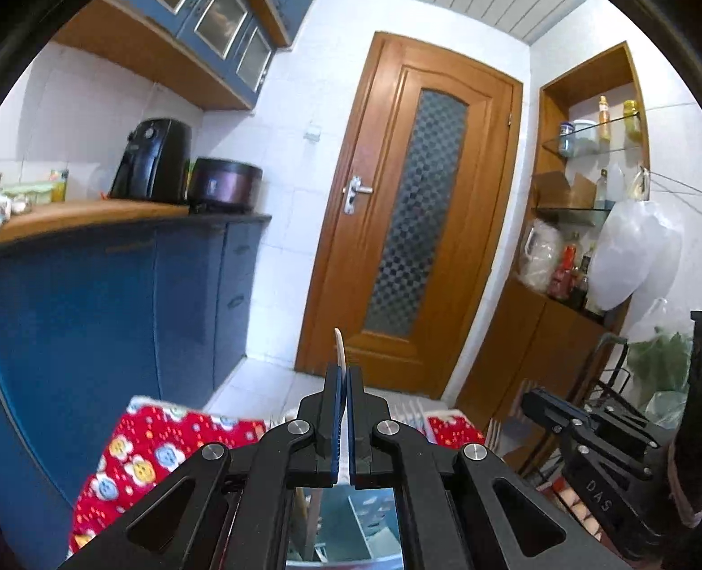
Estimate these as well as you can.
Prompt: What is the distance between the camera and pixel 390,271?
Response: 1.32 m

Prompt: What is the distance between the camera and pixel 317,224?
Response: 1.29 m

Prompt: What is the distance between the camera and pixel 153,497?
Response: 0.04 m

